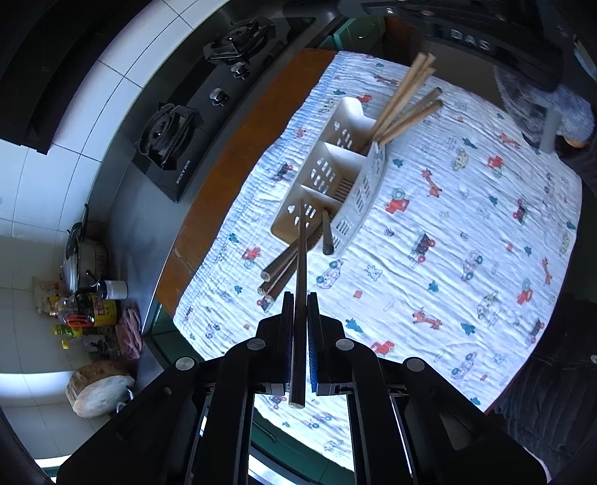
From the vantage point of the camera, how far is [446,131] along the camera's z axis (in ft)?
1.05

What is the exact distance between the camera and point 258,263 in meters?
0.42

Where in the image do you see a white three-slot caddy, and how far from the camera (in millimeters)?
(328, 164), 299 millimeters

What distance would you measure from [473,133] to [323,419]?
1.962 ft

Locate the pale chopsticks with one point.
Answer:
(403, 101)

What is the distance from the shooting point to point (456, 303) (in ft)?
0.95

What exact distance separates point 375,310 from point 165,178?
2.094ft

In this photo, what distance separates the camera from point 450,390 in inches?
2.00

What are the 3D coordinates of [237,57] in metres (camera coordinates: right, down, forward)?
(-0.211, -0.607, 0.558)

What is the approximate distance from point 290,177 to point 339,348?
369mm

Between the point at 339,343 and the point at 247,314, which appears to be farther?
the point at 247,314

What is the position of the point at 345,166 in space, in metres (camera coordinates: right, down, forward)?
(0.062, -0.103, 0.305)

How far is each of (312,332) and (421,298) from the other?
0.29 metres

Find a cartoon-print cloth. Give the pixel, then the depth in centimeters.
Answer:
(466, 231), 29.6 centimeters

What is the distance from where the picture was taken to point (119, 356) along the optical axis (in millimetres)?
533

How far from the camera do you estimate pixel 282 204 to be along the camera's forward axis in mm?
256

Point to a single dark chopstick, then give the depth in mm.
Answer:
(301, 254), 158 mm

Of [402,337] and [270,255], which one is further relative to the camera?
[270,255]

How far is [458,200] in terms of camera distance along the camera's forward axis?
0.30 meters

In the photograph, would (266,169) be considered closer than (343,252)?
No

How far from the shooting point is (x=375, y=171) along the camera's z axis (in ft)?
0.97
